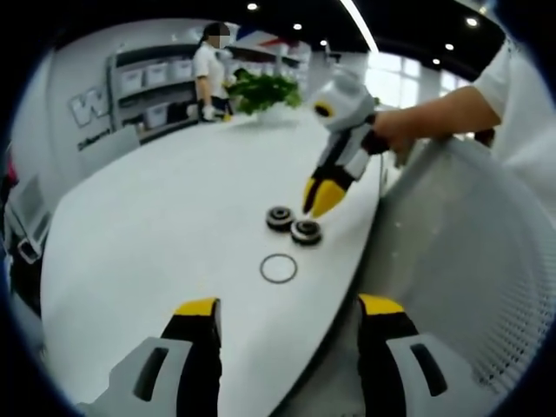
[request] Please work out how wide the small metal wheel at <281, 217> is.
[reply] About 0.039 metres.
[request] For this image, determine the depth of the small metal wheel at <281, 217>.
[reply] About 0.266 metres.
